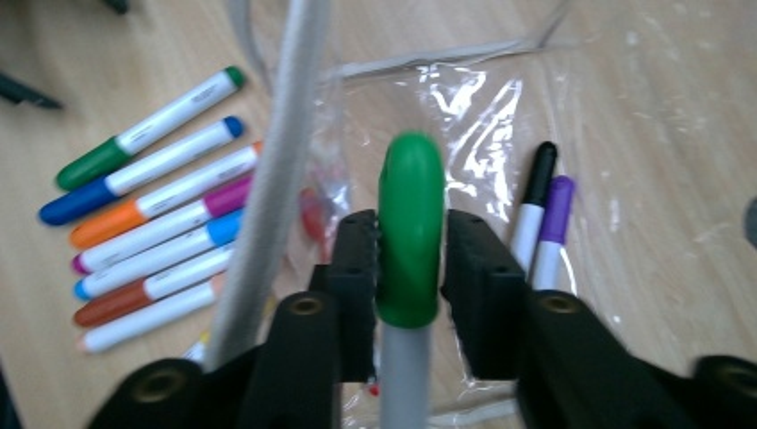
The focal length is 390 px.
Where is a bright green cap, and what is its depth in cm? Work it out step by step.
Location: (100, 161)
Endpoints: (61, 186), (120, 149)
Size in pixels = sqrt((120 - 61)**2 + (186 - 149)**2) = 70 px
Physical size ~ 4.2 cm
Depth = focal length * physical size / size in pixels = 390 * 4.2 / 70 = 23.4 cm
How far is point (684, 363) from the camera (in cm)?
26.4
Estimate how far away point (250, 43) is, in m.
0.19
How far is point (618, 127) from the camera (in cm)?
27.9
